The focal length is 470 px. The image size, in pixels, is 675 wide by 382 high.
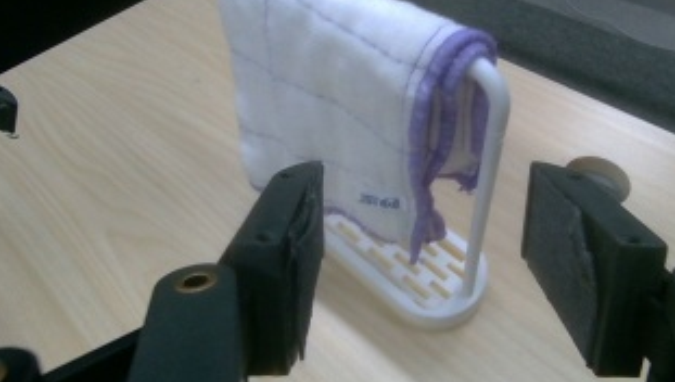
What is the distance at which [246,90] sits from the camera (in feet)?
0.825

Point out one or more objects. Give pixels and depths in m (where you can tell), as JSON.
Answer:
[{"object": "small white rack", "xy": [432, 289], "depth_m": 0.302}, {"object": "small round disc", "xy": [597, 172]}]

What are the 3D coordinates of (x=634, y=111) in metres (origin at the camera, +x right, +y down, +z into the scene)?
(0.792, -0.210, 1.177)

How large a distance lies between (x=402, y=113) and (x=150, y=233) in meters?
0.265

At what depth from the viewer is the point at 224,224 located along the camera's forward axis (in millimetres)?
372

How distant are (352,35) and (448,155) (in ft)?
0.206

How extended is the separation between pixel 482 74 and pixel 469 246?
0.348 feet

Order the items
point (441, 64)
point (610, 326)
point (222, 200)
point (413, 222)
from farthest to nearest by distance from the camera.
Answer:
point (222, 200)
point (413, 222)
point (441, 64)
point (610, 326)

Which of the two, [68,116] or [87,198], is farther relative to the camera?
[68,116]

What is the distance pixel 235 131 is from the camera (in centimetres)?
43.1

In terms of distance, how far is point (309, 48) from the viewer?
0.200 m

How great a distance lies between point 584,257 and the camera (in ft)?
0.245

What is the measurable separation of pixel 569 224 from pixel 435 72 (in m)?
0.098

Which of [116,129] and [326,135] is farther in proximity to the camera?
[116,129]

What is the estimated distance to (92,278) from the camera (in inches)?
14.19

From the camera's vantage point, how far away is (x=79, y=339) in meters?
0.334

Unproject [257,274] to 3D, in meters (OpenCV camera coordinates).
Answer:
(-0.012, 0.012, 0.072)

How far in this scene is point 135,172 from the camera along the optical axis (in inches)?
16.45
